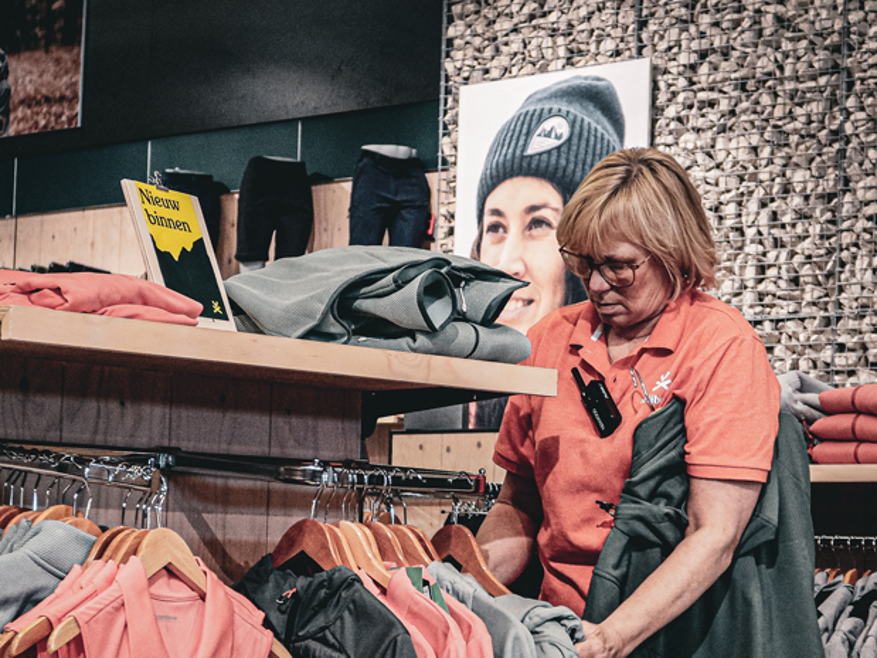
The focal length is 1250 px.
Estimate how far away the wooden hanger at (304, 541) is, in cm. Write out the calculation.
Endpoints: (271, 560), (342, 560)
Real size ≈ 12.7 cm
Size in the image = 342 - 271 = 71 px
Distance = focal length × real size / size in the image = 1250 × 12.7 / 71 = 223.6 cm
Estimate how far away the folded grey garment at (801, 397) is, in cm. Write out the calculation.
Endpoints: (781, 388), (833, 388)
Real size ≈ 19.3 cm
Size in the image = 833 - 781 = 52 px
Distance = focal length × real size / size in the image = 1250 × 19.3 / 52 = 463.9 cm
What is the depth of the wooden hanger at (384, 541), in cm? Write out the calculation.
Endpoints: (376, 522), (398, 566)
Real size ≈ 9.0 cm
Size in the image = √((398 - 376)² + (566 - 522)²) = 49 px
Distance = focal length × real size / size in the image = 1250 × 9.0 / 49 = 229.6 cm
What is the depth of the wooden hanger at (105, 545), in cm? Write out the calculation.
Endpoints: (121, 525), (85, 565)
Real size ≈ 8.6 cm
Size in the image = √((121 - 85)² + (565 - 525)²) = 54 px
Distance = focal length × real size / size in the image = 1250 × 8.6 / 54 = 199.1 cm
